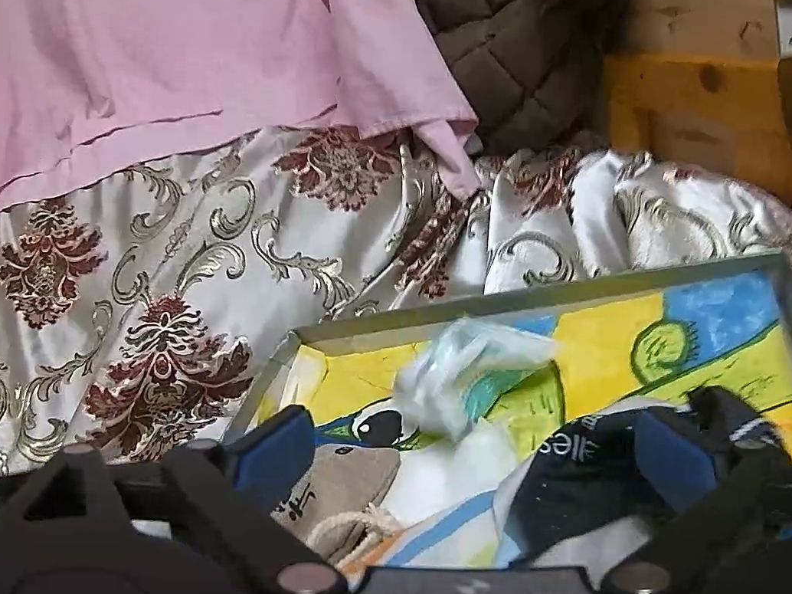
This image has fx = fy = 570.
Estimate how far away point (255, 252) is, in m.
0.516
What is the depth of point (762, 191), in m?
0.394
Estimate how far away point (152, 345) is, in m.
0.435
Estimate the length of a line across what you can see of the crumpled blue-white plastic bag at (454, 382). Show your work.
True size: about 9.5 cm
Edges: (404, 426), (517, 329)
Size in pixels = sqrt((517 - 404)^2 + (426 - 329)^2) = 149 px
